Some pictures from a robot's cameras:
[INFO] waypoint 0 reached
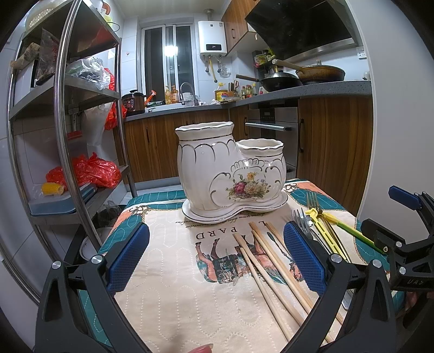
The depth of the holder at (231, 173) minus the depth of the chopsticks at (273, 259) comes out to 4.5 centimetres.
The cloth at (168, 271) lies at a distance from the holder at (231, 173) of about 15.0 centimetres.
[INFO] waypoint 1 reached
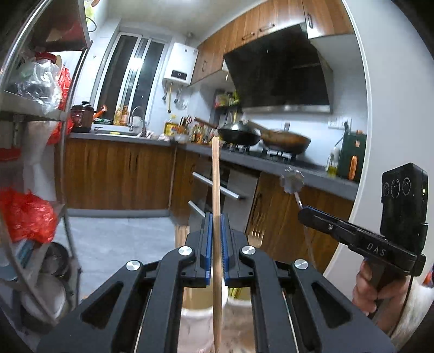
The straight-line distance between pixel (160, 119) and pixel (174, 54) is 88.8 centimetres.
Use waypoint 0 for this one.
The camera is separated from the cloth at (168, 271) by 17.3 centimetres.
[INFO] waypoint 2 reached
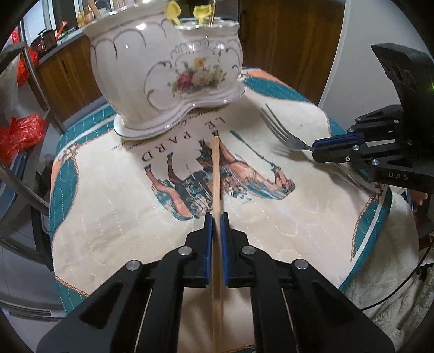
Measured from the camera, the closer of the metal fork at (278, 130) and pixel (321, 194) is pixel (321, 194).
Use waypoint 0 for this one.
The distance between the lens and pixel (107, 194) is 56.2 centimetres.
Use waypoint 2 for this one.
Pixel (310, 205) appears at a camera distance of 13.7 centimetres.
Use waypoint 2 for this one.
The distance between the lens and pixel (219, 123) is 20.0 centimetres.
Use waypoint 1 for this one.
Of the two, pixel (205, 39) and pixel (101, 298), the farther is pixel (205, 39).
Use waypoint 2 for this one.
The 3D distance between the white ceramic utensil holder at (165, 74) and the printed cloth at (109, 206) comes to 13.6 centimetres.
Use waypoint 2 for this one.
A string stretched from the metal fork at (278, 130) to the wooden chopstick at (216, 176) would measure 10.5 centimetres.
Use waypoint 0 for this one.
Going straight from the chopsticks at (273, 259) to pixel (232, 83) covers 213.0 centimetres.
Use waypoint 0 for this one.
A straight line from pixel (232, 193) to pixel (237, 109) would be 129.9 centimetres long.
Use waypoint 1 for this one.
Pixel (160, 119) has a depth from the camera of 192.1 centimetres.
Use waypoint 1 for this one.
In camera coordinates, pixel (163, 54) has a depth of 177.7 centimetres.
